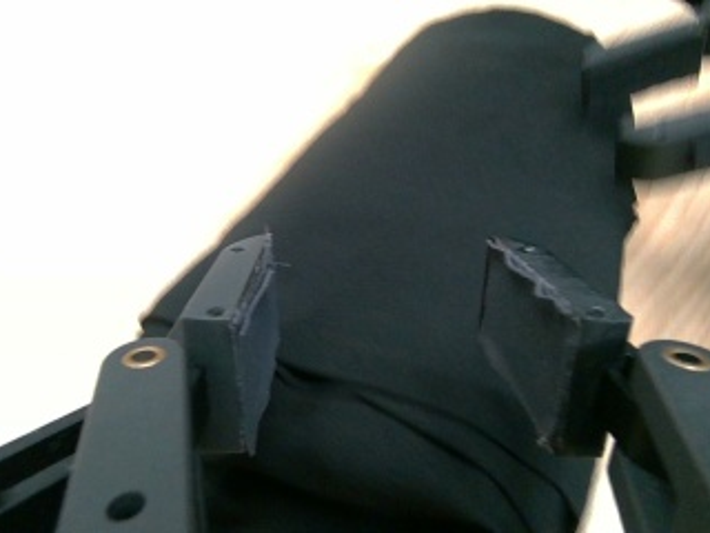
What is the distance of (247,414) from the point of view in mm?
81

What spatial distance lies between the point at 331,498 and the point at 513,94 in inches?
7.06

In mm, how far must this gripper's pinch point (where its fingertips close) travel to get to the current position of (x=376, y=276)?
59

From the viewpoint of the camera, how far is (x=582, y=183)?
198 mm

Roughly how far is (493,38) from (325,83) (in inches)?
3.48

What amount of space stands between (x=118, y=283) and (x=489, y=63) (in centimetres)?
18.6

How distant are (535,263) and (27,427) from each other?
0.157 metres

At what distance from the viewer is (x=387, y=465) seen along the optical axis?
0.123 metres

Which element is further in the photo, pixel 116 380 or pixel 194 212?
pixel 194 212

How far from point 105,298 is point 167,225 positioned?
39 millimetres

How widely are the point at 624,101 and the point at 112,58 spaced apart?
23.4 cm

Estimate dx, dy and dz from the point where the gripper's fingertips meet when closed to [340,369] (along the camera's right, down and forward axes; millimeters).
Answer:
(-9, 29, 32)

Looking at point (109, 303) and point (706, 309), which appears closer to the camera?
point (109, 303)

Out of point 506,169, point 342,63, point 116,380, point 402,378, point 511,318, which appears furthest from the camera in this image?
point 342,63

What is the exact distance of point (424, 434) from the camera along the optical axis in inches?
5.12

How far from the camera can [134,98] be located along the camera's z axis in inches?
8.87

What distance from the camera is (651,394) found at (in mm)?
66

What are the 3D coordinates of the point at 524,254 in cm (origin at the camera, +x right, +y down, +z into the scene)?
(3.4, -0.2, 9.9)

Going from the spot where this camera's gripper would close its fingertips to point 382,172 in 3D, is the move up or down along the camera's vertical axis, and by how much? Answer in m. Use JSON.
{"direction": "up", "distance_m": 0.040}

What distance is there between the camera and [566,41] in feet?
0.748

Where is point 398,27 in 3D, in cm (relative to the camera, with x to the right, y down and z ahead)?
(2.7, -15.2, 30.7)

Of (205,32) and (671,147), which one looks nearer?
(671,147)

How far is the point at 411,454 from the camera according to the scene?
125mm

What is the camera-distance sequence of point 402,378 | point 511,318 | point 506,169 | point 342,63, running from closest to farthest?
point 511,318
point 402,378
point 506,169
point 342,63

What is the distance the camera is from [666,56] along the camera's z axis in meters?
0.176

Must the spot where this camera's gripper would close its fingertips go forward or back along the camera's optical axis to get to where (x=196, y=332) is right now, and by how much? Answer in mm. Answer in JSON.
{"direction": "back", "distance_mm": 39}

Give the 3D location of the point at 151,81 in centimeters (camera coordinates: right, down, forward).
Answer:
(-10.1, -9.2, 23.4)
